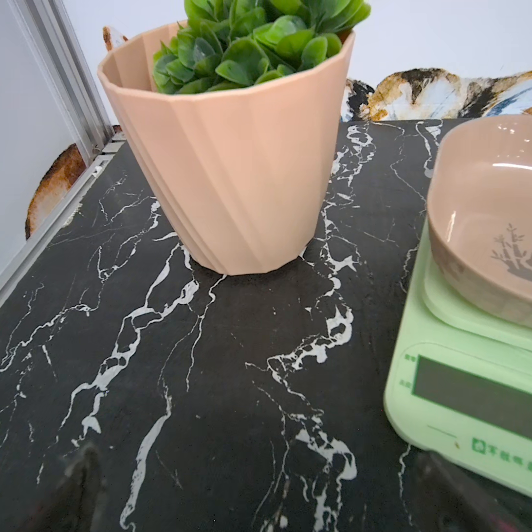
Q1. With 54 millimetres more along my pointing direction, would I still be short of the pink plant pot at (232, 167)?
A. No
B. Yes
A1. B. Yes

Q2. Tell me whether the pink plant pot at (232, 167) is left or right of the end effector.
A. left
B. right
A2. A. left

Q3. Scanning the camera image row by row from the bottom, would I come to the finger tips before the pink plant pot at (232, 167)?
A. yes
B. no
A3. A. yes

